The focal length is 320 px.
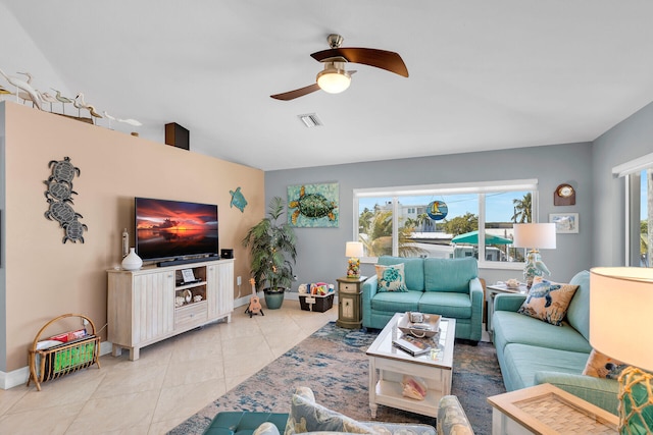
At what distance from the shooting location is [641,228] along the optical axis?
3.23 metres

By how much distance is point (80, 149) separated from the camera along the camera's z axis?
314 centimetres

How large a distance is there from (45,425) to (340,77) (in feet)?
10.2

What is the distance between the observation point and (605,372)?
1.58 metres

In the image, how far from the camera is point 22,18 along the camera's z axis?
3.01m

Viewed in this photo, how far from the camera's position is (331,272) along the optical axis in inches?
214

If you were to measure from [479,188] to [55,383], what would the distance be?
17.0 ft

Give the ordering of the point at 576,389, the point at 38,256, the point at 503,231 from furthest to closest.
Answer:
the point at 503,231
the point at 38,256
the point at 576,389

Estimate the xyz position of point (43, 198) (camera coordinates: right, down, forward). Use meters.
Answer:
(-2.56, -0.18, 2.87)

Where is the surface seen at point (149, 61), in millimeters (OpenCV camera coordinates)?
(-1751, -1544, 3141)

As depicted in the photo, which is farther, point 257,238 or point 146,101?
point 257,238

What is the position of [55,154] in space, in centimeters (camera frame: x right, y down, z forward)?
(-252, -59, 295)

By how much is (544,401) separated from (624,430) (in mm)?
417

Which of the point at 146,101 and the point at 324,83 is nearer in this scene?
the point at 324,83

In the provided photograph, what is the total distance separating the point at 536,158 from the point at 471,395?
327 centimetres

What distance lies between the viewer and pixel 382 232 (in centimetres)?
522

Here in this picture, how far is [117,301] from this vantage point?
3.24 m

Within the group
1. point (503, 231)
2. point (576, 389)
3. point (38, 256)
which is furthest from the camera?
point (503, 231)

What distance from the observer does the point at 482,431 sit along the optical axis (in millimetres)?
2039

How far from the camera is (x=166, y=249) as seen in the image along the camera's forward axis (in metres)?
3.78

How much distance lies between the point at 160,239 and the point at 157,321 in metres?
0.92

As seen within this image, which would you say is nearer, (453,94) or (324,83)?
(324,83)

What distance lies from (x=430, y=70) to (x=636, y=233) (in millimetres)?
2771
